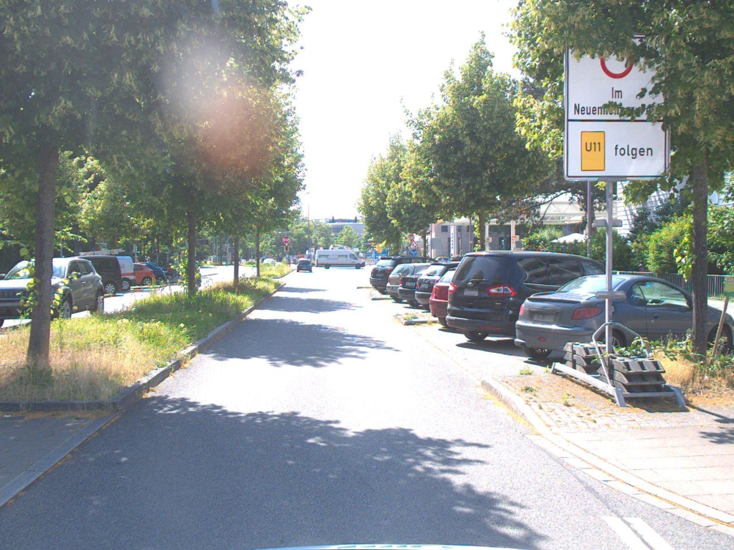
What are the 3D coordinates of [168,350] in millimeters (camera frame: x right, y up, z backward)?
(-2754, -999, -10240)

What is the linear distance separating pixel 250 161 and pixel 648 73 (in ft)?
39.1

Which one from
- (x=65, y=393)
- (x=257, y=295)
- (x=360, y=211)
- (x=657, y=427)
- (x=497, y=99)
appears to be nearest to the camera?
(x=657, y=427)

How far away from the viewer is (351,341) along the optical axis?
13.6 m

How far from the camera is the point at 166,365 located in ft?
30.5

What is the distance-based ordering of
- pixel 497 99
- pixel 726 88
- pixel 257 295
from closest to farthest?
pixel 726 88
pixel 497 99
pixel 257 295

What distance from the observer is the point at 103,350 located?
8.55m

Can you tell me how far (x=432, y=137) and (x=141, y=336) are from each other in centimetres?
1085

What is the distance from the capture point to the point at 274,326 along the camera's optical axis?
16.2 meters

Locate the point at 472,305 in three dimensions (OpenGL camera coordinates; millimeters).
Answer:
(1926, -537, -13543)

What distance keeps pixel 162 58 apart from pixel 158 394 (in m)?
3.47

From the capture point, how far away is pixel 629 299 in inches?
431

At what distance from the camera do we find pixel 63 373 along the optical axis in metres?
7.70

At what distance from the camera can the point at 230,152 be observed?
1797 cm

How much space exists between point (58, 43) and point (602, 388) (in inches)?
257

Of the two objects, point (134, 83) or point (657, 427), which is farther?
point (134, 83)

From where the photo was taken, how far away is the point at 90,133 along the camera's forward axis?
8.24 m

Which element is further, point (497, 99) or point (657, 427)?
point (497, 99)

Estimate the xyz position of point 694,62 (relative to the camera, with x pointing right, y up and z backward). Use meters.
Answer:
(3.19, 1.97, -7.26)

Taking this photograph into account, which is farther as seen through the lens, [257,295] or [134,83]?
[257,295]

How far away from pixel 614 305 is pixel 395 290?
17.0m

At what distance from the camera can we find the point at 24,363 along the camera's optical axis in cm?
803

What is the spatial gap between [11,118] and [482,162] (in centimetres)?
1369
